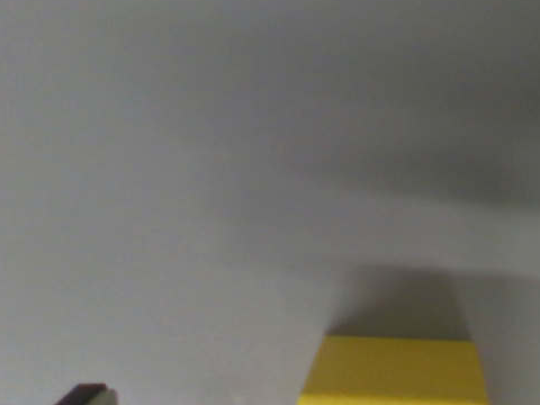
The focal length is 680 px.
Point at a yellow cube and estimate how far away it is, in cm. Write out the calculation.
Pixel: (360, 376)
Edge pixels: (309, 375), (482, 375)
Span in the image = 482 - 309 = 173 px
Actual span ≈ 4.2 cm
Depth = focal length · actual span / span in the image = 680 · 4.2 / 173 = 16.5 cm
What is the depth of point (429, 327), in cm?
19.8
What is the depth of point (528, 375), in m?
0.196
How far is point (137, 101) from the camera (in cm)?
20.1
